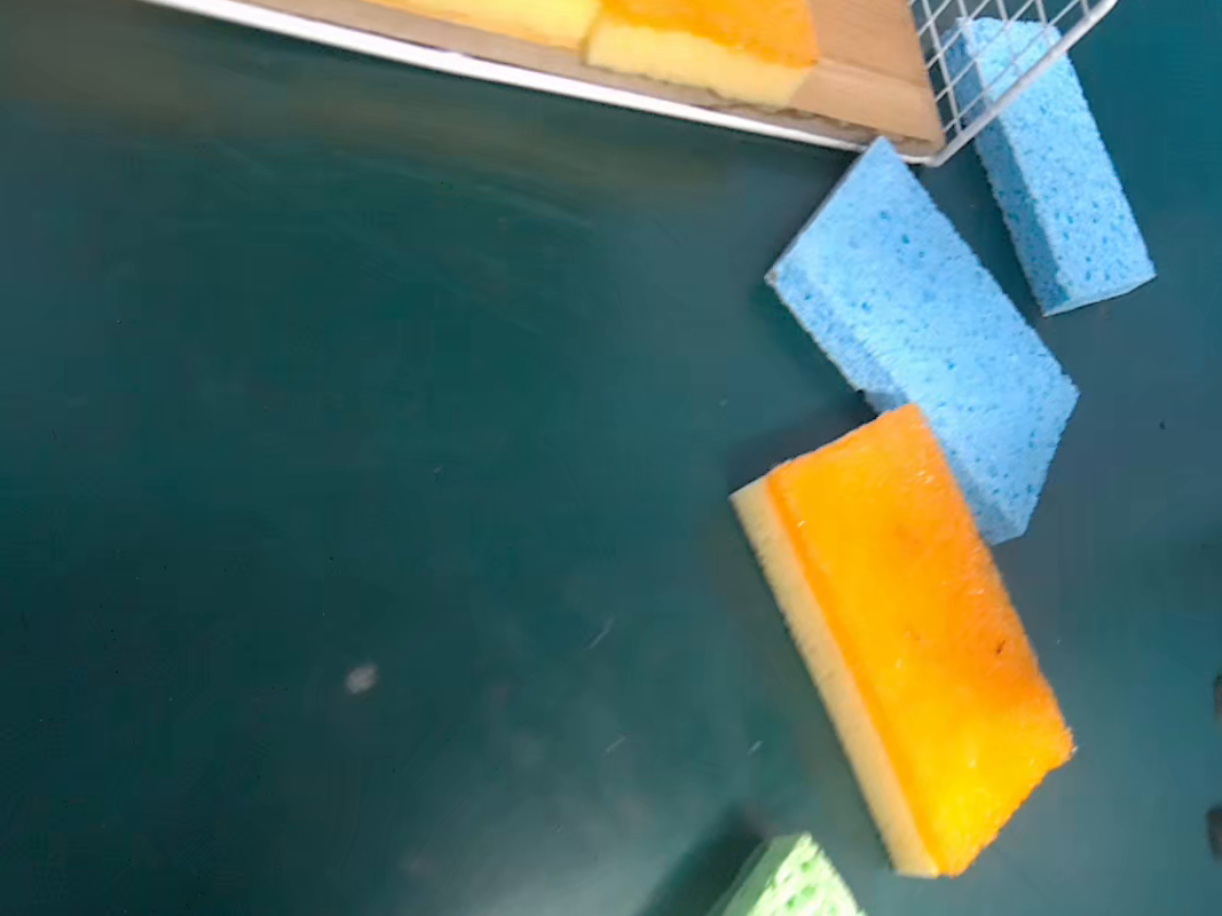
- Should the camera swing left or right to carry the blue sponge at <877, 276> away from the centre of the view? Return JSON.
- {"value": "left"}
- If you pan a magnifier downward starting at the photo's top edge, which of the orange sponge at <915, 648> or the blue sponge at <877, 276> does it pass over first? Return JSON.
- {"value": "the blue sponge"}
